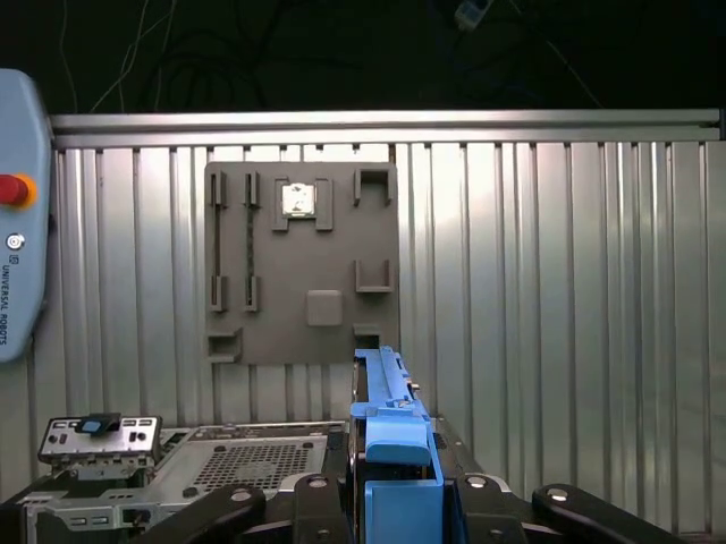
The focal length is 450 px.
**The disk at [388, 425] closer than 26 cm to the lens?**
yes

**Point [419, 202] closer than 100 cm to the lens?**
yes

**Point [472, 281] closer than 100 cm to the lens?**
yes

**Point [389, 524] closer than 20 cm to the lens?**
yes

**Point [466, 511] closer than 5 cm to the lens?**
no

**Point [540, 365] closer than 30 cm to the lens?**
no

